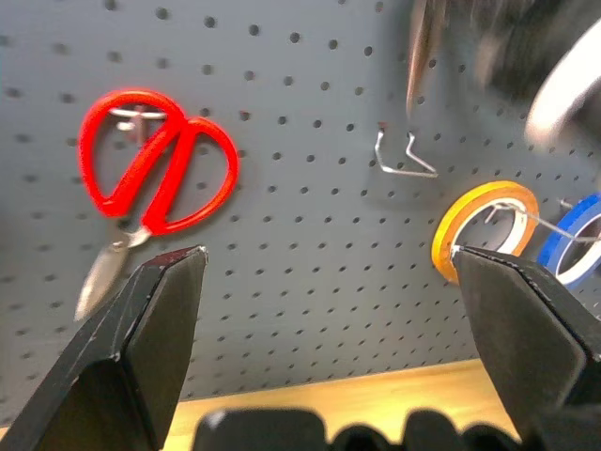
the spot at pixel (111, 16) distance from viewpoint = 18.4 cm
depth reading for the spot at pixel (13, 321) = 26.2 cm
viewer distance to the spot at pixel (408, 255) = 31.7 cm
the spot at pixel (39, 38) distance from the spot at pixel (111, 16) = 3.6 cm
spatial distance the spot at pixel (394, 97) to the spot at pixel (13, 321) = 30.9 cm
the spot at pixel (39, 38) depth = 18.1 cm
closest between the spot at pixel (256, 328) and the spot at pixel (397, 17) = the spot at pixel (397, 17)
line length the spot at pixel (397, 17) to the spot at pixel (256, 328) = 25.5 cm
